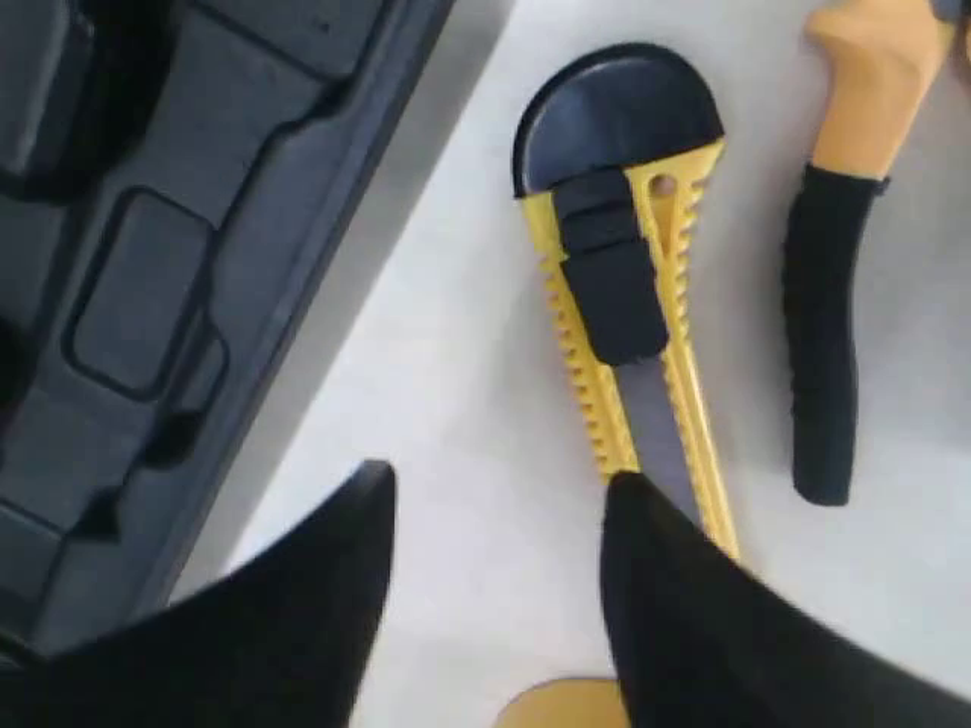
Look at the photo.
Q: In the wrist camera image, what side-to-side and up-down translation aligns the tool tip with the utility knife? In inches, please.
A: right 1.0, then up 1.2
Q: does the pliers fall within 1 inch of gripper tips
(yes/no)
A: no
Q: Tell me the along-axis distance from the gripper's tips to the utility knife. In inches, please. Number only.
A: 1.1
